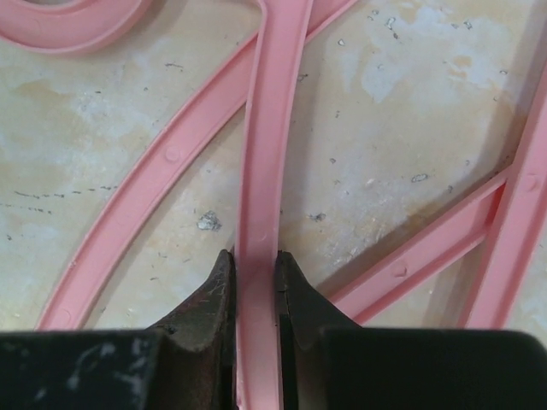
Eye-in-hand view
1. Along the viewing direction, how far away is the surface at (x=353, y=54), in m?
0.137m
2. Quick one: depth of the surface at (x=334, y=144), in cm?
14.3cm
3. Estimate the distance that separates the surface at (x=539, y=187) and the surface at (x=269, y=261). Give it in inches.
4.2in
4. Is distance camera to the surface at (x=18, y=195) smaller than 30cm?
yep
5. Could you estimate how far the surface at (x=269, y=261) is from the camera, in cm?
14.5cm
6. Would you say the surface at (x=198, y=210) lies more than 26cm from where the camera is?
nope
